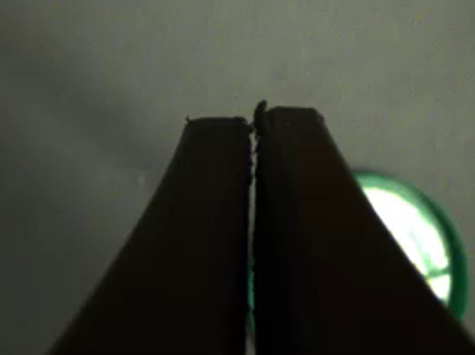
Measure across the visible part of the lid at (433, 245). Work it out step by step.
Real size ≈ 4.8 cm
Endpoints: (384, 174), (466, 293)
Size in the image = √((466 − 384)² + (293 − 174)²) = 145 px
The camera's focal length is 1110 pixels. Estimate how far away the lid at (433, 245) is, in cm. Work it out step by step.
Depth = focal length × real size ÷ size in the image = 1110 × 4.8 ÷ 145 = 36.7 cm
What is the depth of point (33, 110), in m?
0.338
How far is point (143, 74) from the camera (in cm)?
34.3
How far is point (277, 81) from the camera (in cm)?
35.0
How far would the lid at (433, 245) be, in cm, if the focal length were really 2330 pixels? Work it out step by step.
Depth = focal length × real size ÷ size in the image = 2330 × 4.8 ÷ 145 = 77.1 cm
